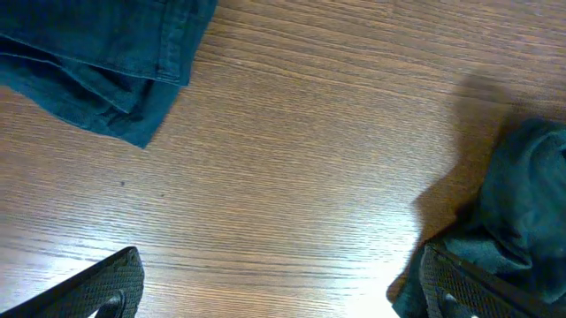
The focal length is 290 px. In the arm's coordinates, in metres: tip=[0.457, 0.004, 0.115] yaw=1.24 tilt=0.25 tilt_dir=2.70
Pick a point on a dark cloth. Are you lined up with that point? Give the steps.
Dark cloth: at (97, 54)
Where the gripper would land: (277, 171)
Error right in the picture ≈ -0.101 m
Error up in the picture ≈ 0.076 m
Picture right, in the arm's axes = (cos(yaw), sin(yaw)) = (cos(1.24), sin(1.24)) = (0.325, 0.946)
Picture up, in the arm's axes = (-sin(yaw), cos(yaw)) = (-0.946, 0.325)
Move = error right · picture right + error up · picture up = -0.101 · (0.325, 0.946) + 0.076 · (-0.946, 0.325) = (-0.105, -0.071) m
New position = tip + move = (0.457, 0.004) + (-0.105, -0.071) = (0.352, -0.067) m
Length of the move = √((-0.105)² + (-0.071)²) = 0.127 m
Lined up (within 0.02 m)? 0.127 ≥ 0.02, so no
